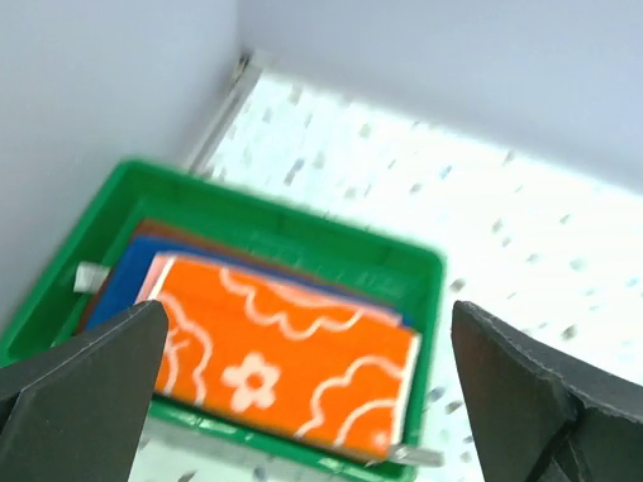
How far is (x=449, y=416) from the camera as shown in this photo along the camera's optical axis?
503mm

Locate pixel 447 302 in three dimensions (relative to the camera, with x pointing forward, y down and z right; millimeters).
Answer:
(571, 72, 146)

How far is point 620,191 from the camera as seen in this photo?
0.703 m

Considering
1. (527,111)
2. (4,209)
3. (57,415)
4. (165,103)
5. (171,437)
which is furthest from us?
(527,111)

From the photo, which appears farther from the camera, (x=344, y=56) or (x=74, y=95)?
(x=344, y=56)

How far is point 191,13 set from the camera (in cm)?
57.4

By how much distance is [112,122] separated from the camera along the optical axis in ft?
1.628

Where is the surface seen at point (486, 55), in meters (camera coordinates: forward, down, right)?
(0.635, -0.244, 0.217)

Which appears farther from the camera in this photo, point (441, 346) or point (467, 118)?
point (467, 118)

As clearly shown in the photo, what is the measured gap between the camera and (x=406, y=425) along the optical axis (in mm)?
436

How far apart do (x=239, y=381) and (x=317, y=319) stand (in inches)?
3.46

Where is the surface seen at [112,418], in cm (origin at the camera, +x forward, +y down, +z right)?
(11.3, 4.0, -4.7)

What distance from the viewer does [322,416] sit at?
1.379 ft

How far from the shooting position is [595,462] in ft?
0.228

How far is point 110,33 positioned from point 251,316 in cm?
28.6

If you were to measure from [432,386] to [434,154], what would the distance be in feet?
1.071

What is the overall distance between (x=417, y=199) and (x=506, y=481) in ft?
1.833

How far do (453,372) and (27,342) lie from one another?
1.363 ft

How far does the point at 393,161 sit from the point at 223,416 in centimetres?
40.5

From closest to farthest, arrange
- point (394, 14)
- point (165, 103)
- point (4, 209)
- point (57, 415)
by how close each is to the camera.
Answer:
point (57, 415) → point (4, 209) → point (165, 103) → point (394, 14)

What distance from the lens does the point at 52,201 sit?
451 mm

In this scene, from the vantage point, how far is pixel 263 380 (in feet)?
1.411

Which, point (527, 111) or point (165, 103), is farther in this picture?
point (527, 111)
